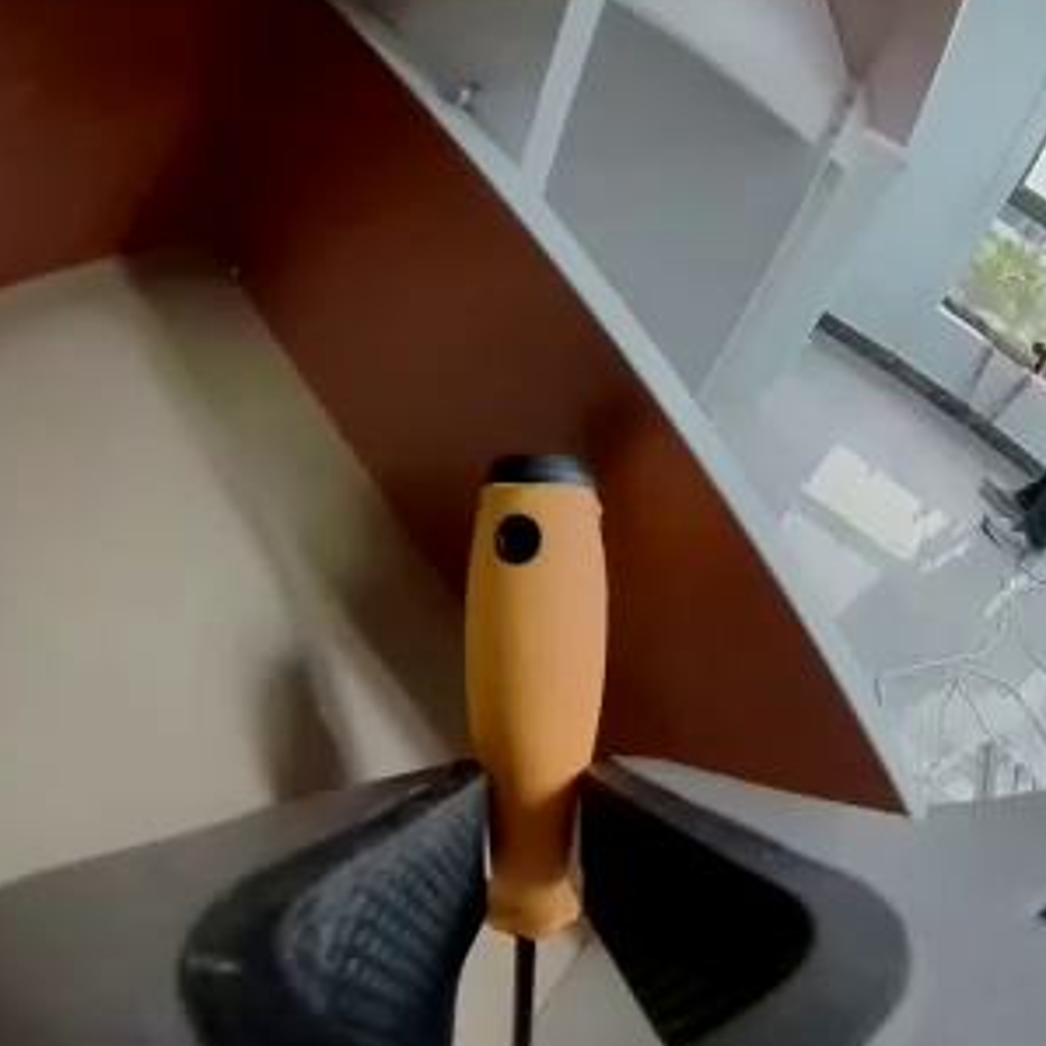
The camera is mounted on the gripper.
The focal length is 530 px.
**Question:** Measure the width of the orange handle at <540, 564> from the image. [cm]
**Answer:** Approximately 2.6 cm

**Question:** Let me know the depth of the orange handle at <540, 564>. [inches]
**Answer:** Approximately 4.1 in

